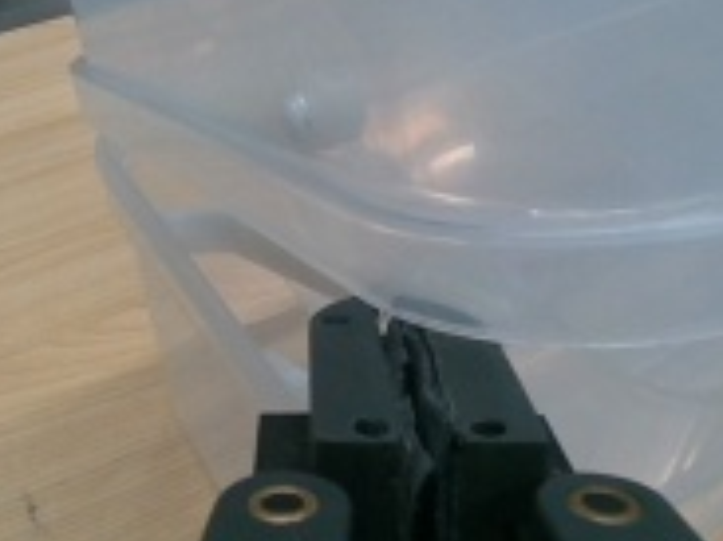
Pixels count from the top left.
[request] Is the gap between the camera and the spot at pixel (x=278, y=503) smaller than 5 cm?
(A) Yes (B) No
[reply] (B) No
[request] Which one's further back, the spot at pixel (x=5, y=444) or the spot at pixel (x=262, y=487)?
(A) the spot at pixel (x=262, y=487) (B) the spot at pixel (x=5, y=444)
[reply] (B) the spot at pixel (x=5, y=444)
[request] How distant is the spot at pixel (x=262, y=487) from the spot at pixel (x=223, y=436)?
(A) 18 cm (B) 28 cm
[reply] (A) 18 cm
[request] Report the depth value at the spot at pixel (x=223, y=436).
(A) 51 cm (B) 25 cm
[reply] (B) 25 cm
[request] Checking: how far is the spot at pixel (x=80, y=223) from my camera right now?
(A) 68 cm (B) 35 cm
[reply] (B) 35 cm
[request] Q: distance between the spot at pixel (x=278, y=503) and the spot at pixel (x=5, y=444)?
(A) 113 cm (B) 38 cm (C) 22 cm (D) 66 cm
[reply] (C) 22 cm
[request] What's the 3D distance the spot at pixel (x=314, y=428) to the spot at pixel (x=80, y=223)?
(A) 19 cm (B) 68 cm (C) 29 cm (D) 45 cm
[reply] (C) 29 cm
